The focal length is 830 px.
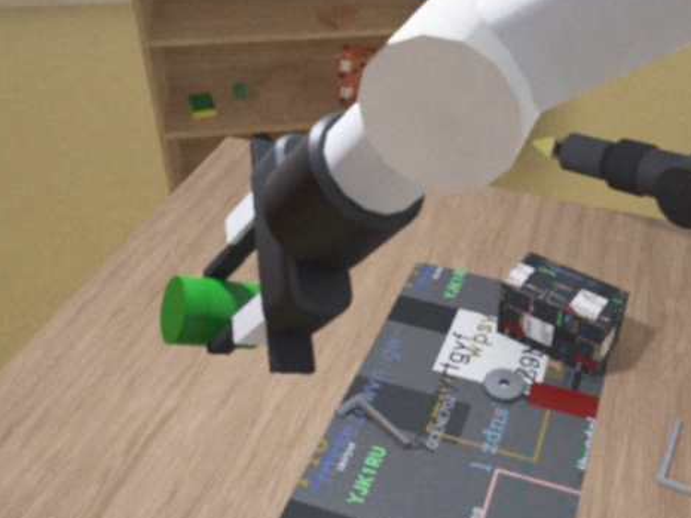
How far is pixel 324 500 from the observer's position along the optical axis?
2.522ft

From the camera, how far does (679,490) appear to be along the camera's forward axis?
0.752 m

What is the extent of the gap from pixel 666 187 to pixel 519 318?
0.732ft

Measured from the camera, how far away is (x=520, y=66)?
283mm

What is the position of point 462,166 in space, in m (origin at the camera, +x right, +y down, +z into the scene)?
(0.044, -0.034, 0.304)

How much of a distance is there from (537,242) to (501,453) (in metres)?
0.345

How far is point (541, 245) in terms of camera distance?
105.0 cm

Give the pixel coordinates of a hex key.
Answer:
[667,459]

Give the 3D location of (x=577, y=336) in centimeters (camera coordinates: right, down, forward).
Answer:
(24.3, 8.2, 85.1)

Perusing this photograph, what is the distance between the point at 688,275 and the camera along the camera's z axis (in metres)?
0.994

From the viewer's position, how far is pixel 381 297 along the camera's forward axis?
98.3cm

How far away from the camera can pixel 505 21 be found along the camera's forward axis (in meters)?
0.282

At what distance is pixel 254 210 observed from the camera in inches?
17.11

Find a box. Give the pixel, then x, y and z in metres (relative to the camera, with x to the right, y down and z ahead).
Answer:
[560, 312], at (0.225, 0.056, 0.848)

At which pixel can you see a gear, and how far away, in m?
[500, 391], 0.849 m
